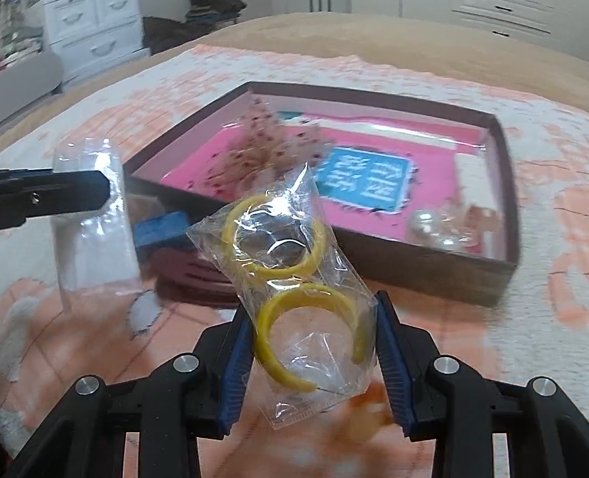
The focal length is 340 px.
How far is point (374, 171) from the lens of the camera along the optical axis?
28.6 cm

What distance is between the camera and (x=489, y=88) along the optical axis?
0.477 meters

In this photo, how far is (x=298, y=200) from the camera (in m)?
0.121

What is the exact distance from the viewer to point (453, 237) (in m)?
0.183

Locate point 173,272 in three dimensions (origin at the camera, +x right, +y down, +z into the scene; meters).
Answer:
(-0.072, 0.020, 0.191)

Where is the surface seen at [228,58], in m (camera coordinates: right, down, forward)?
(-0.150, -0.390, 0.655)

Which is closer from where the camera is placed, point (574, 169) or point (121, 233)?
point (121, 233)

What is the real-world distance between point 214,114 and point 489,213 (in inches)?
11.79

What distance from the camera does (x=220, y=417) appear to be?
69 millimetres

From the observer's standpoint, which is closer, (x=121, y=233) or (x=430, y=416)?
(x=430, y=416)

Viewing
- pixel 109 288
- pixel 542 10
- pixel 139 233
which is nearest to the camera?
pixel 109 288

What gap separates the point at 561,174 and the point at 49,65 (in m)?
1.596

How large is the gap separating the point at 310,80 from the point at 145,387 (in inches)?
20.35

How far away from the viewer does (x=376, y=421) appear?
135 mm

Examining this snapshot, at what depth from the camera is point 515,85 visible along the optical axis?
1.738ft

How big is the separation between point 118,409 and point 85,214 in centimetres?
10.3

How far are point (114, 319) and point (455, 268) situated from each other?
0.671 feet

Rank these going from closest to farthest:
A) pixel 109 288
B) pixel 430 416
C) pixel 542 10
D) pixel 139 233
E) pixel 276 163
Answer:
pixel 430 416 → pixel 109 288 → pixel 139 233 → pixel 276 163 → pixel 542 10

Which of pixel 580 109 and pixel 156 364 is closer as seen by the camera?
pixel 156 364

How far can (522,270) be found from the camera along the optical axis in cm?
19.3

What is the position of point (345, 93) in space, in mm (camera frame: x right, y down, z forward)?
(57, -166, 359)

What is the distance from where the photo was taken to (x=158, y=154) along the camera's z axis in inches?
11.65

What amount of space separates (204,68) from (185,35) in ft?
4.033
